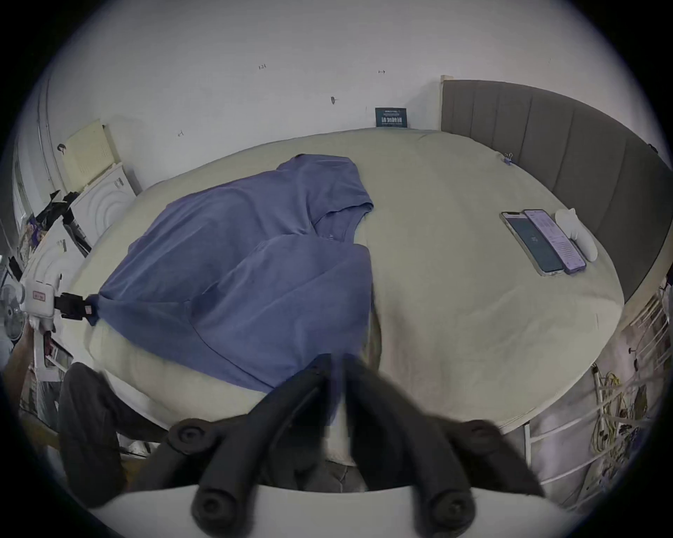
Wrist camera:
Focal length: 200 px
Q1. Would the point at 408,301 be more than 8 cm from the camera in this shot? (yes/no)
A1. Yes.

